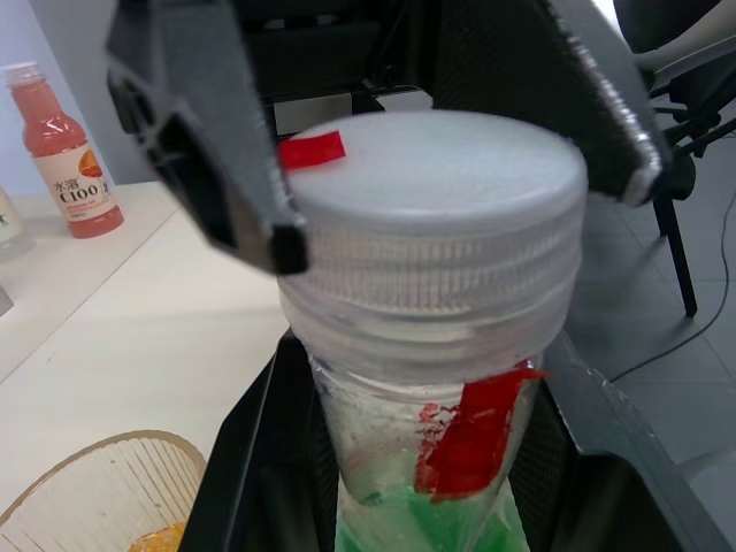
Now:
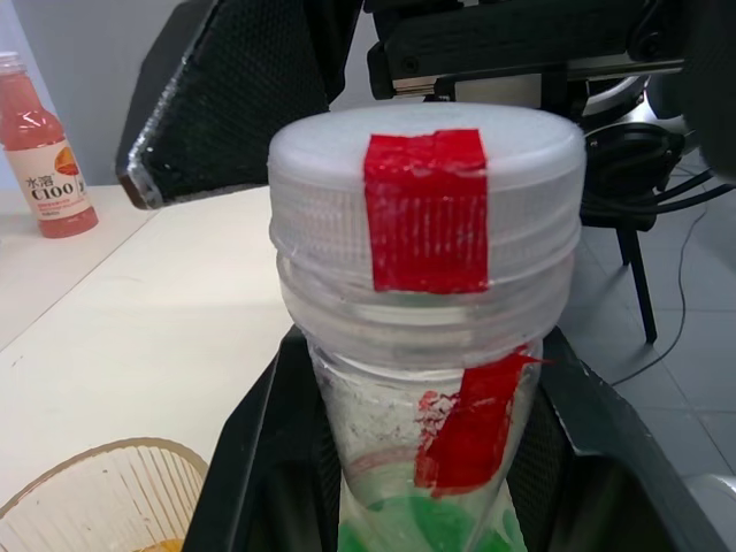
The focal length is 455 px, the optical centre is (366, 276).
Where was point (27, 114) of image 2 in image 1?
[50, 121]
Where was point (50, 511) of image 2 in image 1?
[64, 498]
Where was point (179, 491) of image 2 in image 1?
[184, 480]
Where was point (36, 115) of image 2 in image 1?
[58, 121]
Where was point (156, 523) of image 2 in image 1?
[167, 508]
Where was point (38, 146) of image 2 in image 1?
[62, 151]
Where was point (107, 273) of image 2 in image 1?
[132, 269]
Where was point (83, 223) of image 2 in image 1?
[109, 222]
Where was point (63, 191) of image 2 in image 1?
[89, 193]
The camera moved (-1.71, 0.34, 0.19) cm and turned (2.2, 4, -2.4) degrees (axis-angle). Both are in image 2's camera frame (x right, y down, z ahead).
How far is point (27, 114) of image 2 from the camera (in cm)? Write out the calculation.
Same point in image 1: (50, 121)
Lens distortion: small
Corrected for the turn = (50, 121) rotated by (-2.2, -4, 2.4) degrees = (12, 118)
Disparity in x = 12 - 27 = -15 px
Pixels from centre = 12 - 366 = -354 px
Depth = (focal length * move right - pixels from centre * move ahead) / disparity = (455 * (-1.71) - (-354) * 0.19) / (-15) = (-778.05 - (-67.26)) / (-15) = -710.79 / (-15) = 47.4 cm
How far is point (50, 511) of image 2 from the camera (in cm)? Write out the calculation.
Same point in image 1: (64, 498)
Lens distortion: small
Corrected for the turn = (64, 498) rotated by (-2.2, -4, 2.4) degrees = (-1, 518)
Disparity in x = -1 - 50 = -51 px
Pixels from centre = -1 - 366 = -367 px
Depth = (focal length * move right - pixels from centre * move ahead) / disparity = (455 * (-1.71) - (-367) * 0.19) / (-51) = (-778.05 - (-69.73)) / (-51) = -708.32 / (-51) = 13.9 cm
